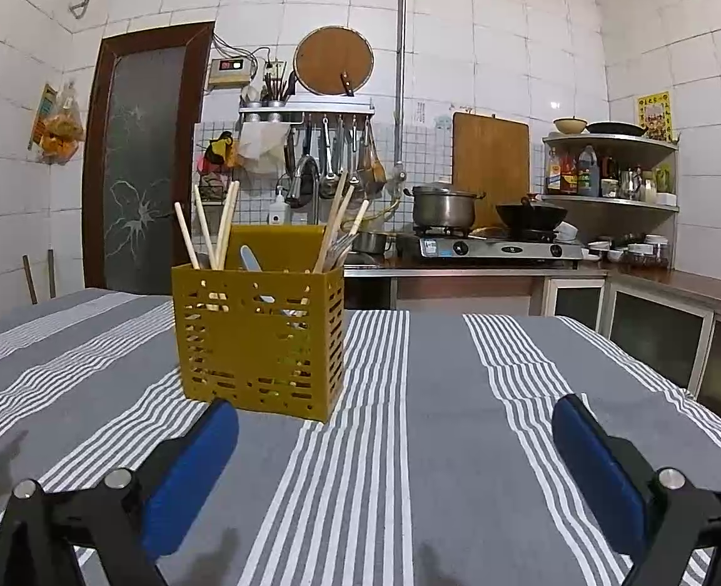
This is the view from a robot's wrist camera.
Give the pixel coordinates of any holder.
261,341
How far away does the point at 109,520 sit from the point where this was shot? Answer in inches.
I'd say 2 inches.
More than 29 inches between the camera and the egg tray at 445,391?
I don't see an egg tray.
